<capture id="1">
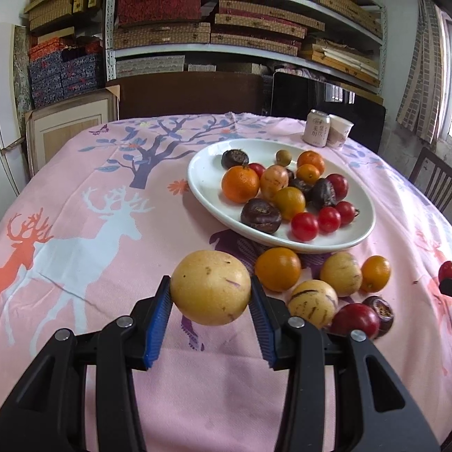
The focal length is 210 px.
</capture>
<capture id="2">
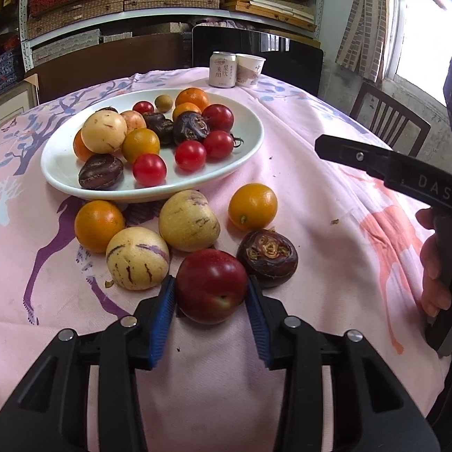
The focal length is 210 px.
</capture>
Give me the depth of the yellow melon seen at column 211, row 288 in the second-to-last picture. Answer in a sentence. The range from the camera to the yellow melon seen at column 211, row 288 in the second-to-last picture is 0.097 meters.
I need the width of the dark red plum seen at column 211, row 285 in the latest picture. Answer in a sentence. The dark red plum seen at column 211, row 285 in the latest picture has a width of 0.037 meters.
